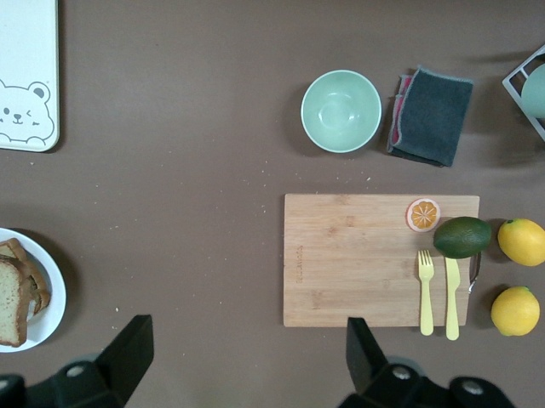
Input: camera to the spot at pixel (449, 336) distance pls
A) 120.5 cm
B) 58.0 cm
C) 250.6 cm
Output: B
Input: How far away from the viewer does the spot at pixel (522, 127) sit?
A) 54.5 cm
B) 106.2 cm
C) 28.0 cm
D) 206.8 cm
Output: A
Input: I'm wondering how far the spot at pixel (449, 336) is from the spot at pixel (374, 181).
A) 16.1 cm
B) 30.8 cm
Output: B
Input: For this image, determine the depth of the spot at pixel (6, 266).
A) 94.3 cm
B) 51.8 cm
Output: B
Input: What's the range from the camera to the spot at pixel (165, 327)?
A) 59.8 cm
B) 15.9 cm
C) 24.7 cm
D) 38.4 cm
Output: A
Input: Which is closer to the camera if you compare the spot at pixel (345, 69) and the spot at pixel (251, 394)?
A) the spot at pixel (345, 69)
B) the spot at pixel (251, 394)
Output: A
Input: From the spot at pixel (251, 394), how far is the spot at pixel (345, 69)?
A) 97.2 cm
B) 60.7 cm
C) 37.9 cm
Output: B
